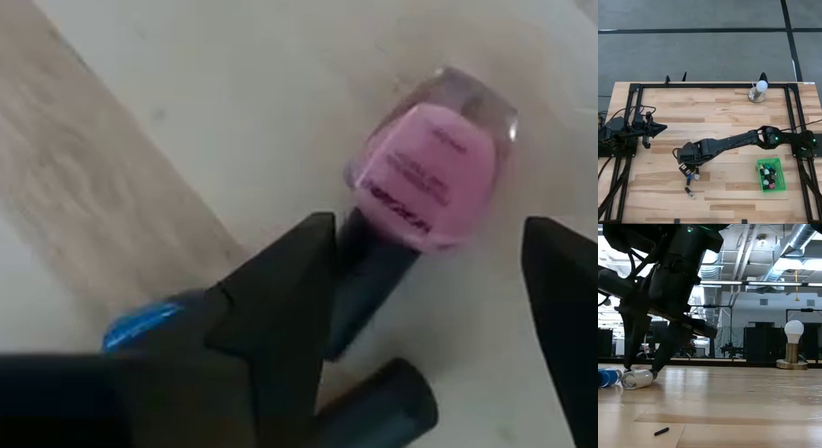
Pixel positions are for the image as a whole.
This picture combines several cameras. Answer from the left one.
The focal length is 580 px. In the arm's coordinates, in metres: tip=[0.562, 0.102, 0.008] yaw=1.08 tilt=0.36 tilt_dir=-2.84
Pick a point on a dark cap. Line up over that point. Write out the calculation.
Dark cap: at (367, 273)
Spot straight below the gripper: (432, 237)
Offset right in the picture ≈ -0.014 m
Offset up in the picture ≈ -0.010 m
Picture right, in the arm's axes = (cos(yaw), sin(yaw)) = (cos(1.08), sin(1.08)) = (0.471, 0.882)
Picture up, in the arm's axes = (-sin(yaw), cos(yaw)) = (-0.882, 0.471)
Move = offset right × picture right + offset up × picture up = -0.014 × (0.471, 0.882) + (-0.010) × (-0.882, 0.471) = (0.002, -0.017) m
Goal = tip + move = (0.562, 0.102) + (0.002, -0.017) = (0.564, 0.085) m
Distance to move = √(0.002² + (-0.017)²) = 0.017 m
Lined up before the move (within 0.02 m)? 0.017 < 0.02, so yes
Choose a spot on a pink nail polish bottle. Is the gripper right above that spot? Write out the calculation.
Pink nail polish bottle: at (427, 170)
Spot straight below the gripper: (432, 237)
Offset right in the picture ≈ 0.000 m
Offset up in the picture ≈ 0.013 m
Picture right, in the arm's axes = (cos(yaw), sin(yaw)) = (cos(1.08), sin(1.08)) = (0.471, 0.882)
Picture up, in the arm's axes = (-sin(yaw), cos(yaw)) = (-0.882, 0.471)
Move = offset right × picture right + offset up × picture up = 0.000 × (0.471, 0.882) + 0.013 × (-0.882, 0.471) = (-0.011, 0.006) m
Goal = tip + move = (0.562, 0.102) + (-0.011, 0.006) = (0.551, 0.108) m
Distance to move = √((-0.011)² + 0.006²) = 0.013 m
Lined up (within 0.02 m)? 0.013 < 0.02, so yes
